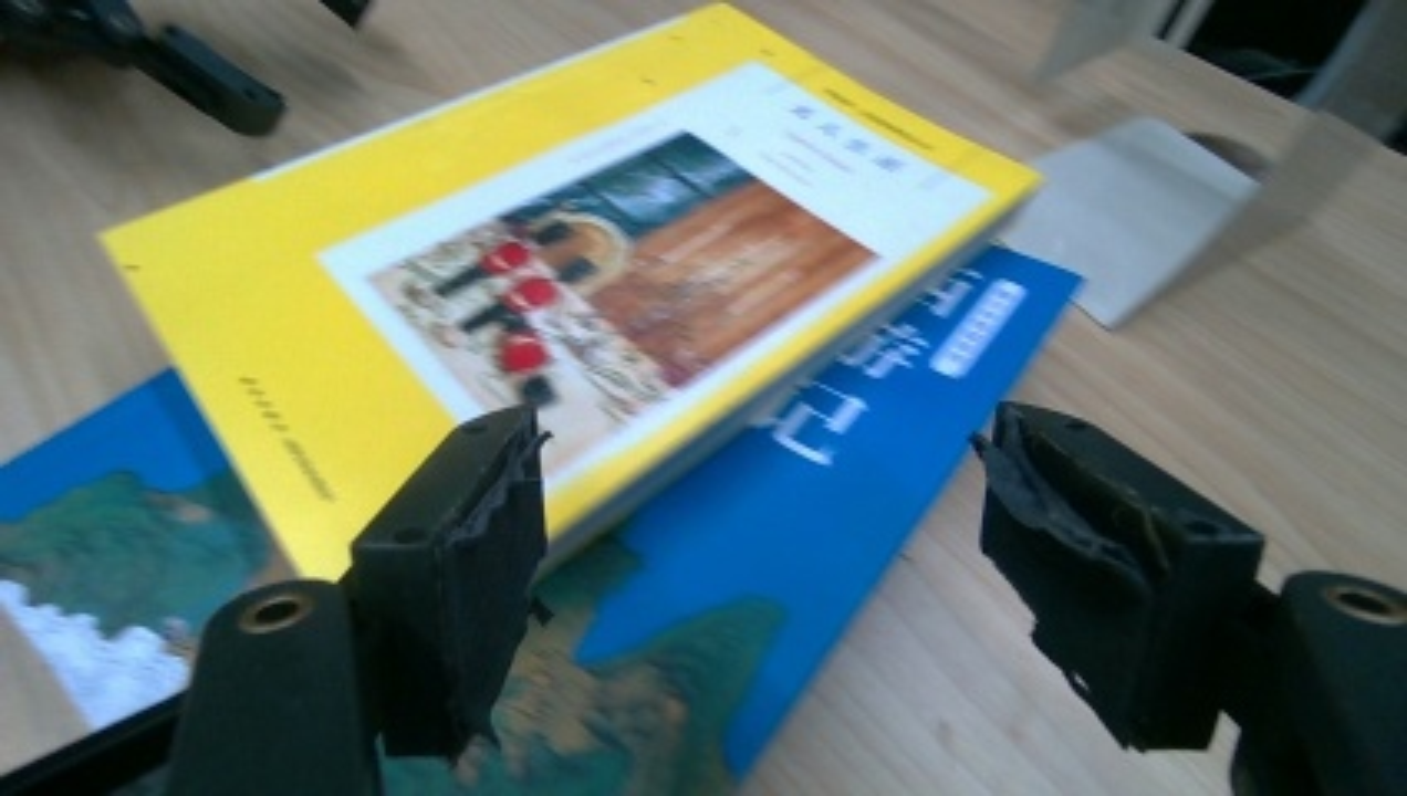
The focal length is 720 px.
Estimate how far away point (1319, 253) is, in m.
0.29
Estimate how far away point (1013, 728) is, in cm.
17.4
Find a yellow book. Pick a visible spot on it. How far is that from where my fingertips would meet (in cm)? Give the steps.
Where the fingertips would meet: pixel (759, 440), depth ≈ 11.2 cm
Yellow book: pixel (608, 243), depth ≈ 19.4 cm
Ahead = object depth - fingertip depth = 19.4 - 11.2 = 8.2 cm
Right of the fingertips ≈ -3.4 cm
Down from the fingertips ≈ -4.8 cm
Distance = √(ahead² + right² + down²) = √(8.2² + (-3.4)² + (-4.8)²) = 10.1 cm
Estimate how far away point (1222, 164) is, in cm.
32.3
